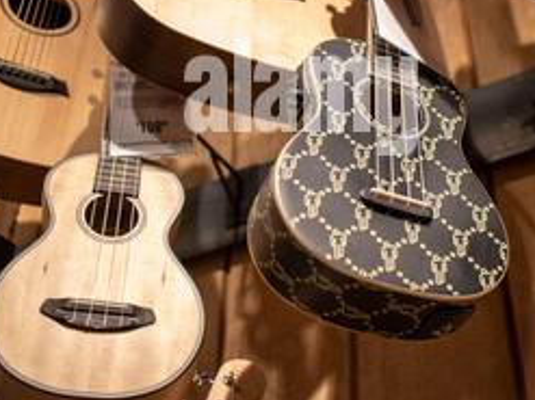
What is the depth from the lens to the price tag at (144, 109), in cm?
160.6
